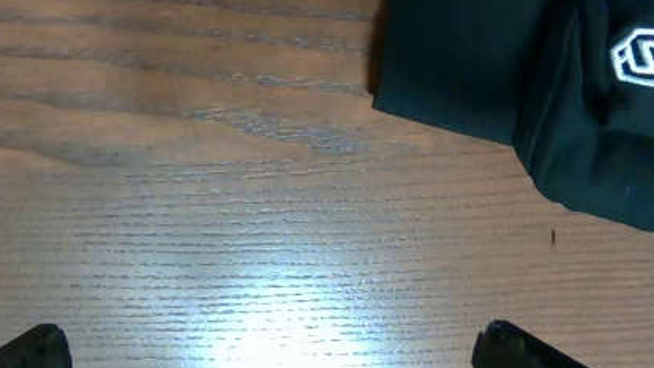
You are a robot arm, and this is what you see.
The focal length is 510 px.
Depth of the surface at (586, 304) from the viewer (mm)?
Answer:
219
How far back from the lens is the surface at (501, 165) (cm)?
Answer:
20.0
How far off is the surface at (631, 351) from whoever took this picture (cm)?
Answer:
22.7
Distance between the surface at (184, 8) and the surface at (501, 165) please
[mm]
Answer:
129
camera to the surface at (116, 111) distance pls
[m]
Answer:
0.173
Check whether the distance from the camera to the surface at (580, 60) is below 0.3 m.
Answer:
yes
